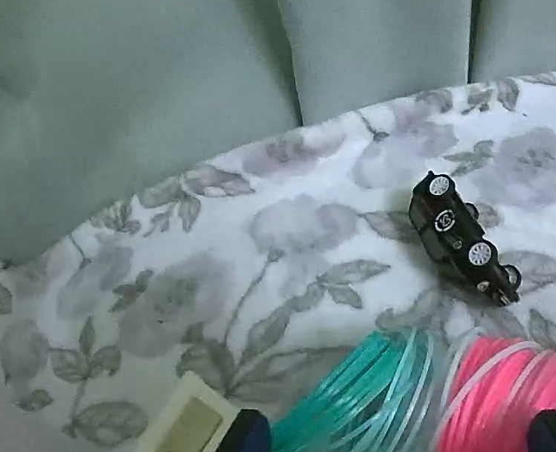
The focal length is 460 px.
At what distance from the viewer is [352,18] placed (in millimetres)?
225

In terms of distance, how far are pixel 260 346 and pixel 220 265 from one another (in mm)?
61

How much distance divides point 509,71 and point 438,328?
18.8cm

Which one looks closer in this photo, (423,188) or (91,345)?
(423,188)

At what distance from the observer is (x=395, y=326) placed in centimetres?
19.1

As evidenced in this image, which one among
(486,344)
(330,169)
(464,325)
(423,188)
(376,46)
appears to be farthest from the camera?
(330,169)

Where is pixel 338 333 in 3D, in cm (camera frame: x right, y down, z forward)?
(2.7, 4.8, 20.0)

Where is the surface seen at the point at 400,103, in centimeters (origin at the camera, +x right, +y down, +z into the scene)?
(7.3, -7.9, 27.3)

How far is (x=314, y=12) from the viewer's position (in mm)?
219

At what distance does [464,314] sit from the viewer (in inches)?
7.17

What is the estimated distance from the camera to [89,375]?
0.242 metres

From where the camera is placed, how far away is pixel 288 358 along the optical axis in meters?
0.201

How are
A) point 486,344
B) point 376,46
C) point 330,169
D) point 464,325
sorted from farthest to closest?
point 330,169 > point 376,46 > point 464,325 > point 486,344

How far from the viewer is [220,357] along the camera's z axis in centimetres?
21.6

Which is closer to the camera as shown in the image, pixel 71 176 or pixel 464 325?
pixel 464 325

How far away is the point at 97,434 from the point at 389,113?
0.823ft

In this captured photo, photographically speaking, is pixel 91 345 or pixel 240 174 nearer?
pixel 91 345

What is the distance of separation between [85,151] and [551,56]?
12.25 inches

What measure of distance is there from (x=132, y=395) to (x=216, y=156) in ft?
0.512

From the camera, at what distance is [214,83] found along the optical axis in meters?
0.268

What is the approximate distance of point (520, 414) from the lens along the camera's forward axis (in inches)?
4.37

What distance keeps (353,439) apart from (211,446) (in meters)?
0.067

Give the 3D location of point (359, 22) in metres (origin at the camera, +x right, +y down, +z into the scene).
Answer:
(0.038, -0.110, 0.227)
